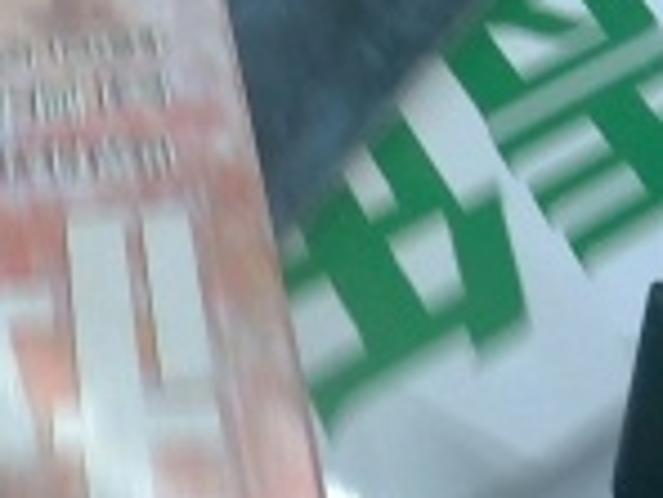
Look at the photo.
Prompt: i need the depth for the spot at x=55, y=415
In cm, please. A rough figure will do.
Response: Approx. 10 centimetres

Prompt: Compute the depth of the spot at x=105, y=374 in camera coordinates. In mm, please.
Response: Approx. 100 millimetres

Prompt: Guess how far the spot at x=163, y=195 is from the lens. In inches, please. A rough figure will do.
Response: Approx. 4 inches

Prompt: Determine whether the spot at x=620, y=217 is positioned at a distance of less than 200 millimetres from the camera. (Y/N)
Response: Y

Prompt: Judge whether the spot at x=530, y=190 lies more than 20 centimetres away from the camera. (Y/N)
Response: N

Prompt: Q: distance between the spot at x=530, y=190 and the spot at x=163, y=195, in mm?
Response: Approx. 53 millimetres

